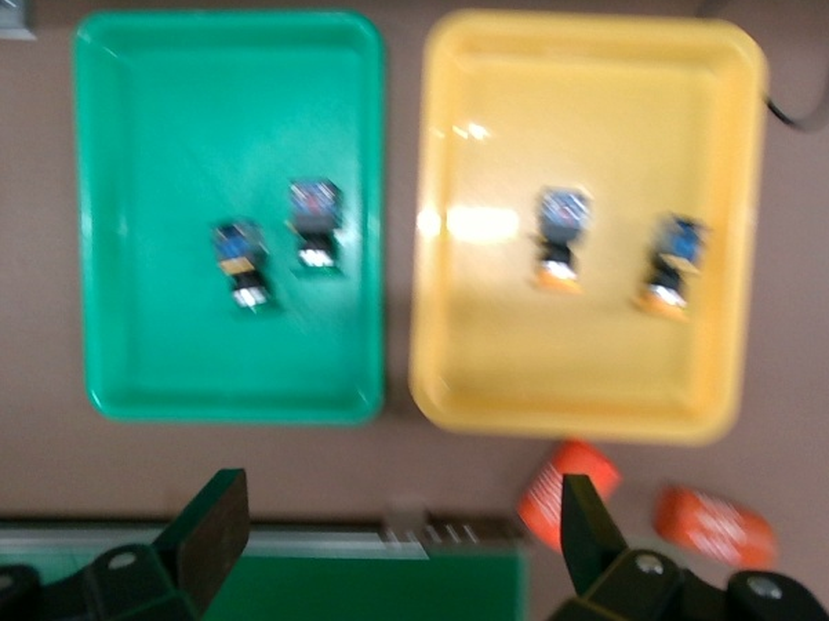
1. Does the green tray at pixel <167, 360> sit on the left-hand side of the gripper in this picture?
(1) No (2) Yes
2
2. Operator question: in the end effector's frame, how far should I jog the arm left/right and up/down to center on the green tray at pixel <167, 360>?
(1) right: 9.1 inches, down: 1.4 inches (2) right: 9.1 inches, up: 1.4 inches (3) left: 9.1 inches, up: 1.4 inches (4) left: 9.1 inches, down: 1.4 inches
4
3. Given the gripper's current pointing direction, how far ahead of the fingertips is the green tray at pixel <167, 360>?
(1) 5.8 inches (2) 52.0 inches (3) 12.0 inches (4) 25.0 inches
3
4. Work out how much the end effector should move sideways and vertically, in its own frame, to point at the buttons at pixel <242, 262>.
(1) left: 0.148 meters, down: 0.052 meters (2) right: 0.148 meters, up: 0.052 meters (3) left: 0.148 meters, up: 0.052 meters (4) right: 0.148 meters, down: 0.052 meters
3
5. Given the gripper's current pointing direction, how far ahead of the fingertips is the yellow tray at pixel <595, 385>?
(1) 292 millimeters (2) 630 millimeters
1
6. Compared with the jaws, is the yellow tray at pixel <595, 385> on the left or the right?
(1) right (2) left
1
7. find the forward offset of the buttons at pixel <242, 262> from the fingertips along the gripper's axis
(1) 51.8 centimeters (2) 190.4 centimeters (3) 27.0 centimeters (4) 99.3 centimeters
3
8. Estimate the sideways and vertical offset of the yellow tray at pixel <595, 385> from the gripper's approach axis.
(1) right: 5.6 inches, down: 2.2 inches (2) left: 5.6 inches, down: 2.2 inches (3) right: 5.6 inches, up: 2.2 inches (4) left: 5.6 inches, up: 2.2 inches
1
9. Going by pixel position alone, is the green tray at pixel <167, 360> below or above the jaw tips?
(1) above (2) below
1
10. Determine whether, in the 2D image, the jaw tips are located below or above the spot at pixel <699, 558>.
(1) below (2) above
2
